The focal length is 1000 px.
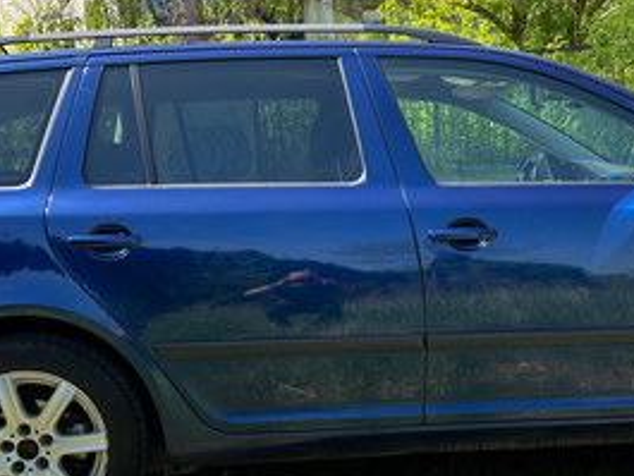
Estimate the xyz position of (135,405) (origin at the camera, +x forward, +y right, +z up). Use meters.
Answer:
(3.31, -0.60, -0.55)

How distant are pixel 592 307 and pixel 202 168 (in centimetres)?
139

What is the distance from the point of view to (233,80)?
3580mm

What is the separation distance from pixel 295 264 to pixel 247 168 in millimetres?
401

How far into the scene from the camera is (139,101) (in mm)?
3545

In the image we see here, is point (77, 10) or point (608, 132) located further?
point (77, 10)

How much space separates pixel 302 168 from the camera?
3.45 m

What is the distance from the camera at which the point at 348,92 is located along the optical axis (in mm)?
3546

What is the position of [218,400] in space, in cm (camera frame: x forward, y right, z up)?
(330, -32, -54)

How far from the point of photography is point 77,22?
9.37 m

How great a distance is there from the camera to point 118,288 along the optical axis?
3262 mm

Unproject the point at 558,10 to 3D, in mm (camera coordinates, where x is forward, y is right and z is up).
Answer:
(16854, 4038, 3777)

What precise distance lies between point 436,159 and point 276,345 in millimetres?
843

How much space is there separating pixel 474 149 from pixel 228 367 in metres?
1.14

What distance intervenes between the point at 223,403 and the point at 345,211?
2.45 feet

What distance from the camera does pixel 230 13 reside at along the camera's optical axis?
9796mm

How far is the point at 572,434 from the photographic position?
3.37 metres

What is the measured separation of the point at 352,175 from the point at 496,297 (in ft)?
2.08

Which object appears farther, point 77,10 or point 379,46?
point 77,10

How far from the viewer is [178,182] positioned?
11.2 ft

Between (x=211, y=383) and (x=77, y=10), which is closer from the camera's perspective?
(x=211, y=383)
